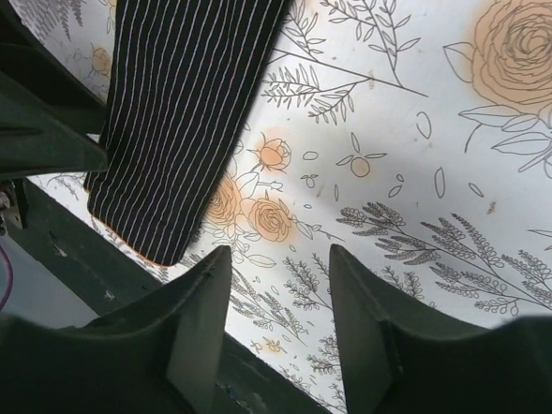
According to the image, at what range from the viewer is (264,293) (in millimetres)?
236

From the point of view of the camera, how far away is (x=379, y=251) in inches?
6.99

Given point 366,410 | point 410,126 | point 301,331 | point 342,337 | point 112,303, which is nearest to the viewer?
point 366,410

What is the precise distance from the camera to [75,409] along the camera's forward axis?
0.147 ft

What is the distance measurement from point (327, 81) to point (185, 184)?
0.345 ft

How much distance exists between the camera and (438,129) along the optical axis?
0.467 feet

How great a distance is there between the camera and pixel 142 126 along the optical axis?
0.732 feet

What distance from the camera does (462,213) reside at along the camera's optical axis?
0.488ft

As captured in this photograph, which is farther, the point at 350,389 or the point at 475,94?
the point at 475,94

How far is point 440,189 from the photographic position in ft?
0.493

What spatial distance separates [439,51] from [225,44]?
96 millimetres

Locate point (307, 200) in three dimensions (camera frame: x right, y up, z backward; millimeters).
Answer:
(16, 3, -190)

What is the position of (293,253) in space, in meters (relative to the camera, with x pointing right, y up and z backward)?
(0.010, -0.026, -0.209)

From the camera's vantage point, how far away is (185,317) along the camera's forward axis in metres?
0.080

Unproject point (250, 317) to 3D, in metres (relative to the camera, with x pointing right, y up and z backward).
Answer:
(-0.017, -0.076, -0.253)

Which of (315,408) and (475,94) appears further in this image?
(315,408)

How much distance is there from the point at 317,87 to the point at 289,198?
5.9 centimetres

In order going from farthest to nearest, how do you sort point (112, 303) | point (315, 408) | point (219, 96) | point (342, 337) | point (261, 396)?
1. point (112, 303)
2. point (261, 396)
3. point (315, 408)
4. point (219, 96)
5. point (342, 337)

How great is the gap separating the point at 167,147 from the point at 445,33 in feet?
0.505

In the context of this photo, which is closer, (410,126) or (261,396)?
(410,126)

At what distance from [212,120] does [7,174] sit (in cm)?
10.7

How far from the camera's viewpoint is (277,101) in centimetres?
17.8

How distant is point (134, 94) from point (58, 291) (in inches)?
13.14
